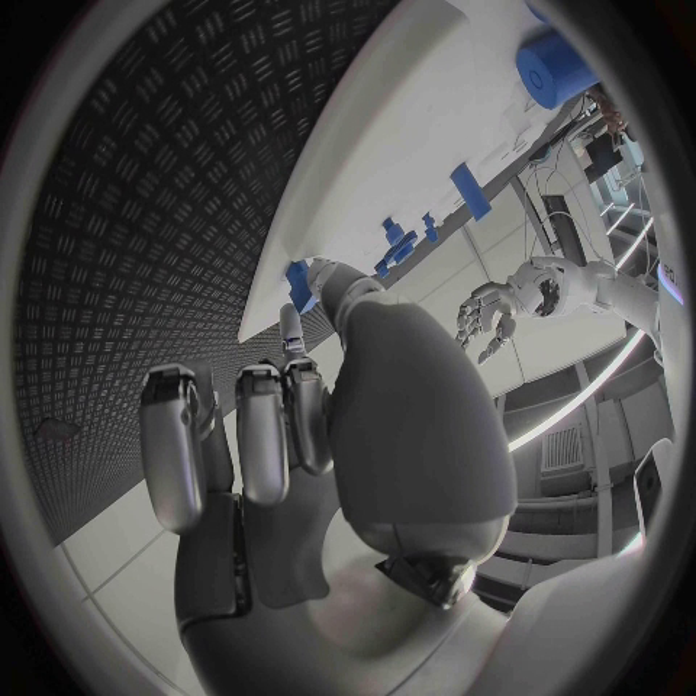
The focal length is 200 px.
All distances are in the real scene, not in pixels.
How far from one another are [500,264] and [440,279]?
465mm

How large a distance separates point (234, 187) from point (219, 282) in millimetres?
53

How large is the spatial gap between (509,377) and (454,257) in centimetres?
84.2

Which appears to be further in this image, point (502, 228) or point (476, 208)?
point (502, 228)

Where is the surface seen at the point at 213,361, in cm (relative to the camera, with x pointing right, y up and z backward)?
(-13.8, -1.3, -18.3)

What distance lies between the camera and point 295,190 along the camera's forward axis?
78mm

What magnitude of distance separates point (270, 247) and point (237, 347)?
0.134 m

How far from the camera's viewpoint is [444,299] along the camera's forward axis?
1.321 m

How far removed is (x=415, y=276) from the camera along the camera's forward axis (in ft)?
4.514

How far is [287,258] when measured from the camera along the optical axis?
12.1 cm

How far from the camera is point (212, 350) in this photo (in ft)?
0.530

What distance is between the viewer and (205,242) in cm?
7.1

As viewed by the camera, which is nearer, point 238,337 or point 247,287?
point 247,287

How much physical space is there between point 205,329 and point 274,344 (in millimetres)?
164

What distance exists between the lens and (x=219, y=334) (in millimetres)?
150

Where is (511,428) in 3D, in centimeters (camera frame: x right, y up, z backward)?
(234.0, -90.7, -203.0)

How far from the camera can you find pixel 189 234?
6.1 centimetres

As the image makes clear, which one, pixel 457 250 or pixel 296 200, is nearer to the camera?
pixel 296 200

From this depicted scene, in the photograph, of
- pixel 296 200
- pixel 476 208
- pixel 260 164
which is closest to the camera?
pixel 260 164

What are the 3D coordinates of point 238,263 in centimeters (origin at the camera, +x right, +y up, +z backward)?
(-6.1, 3.9, -10.1)

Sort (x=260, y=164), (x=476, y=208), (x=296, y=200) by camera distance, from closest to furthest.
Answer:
(x=260, y=164) → (x=296, y=200) → (x=476, y=208)

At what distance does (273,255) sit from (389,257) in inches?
7.83

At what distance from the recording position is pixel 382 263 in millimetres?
282
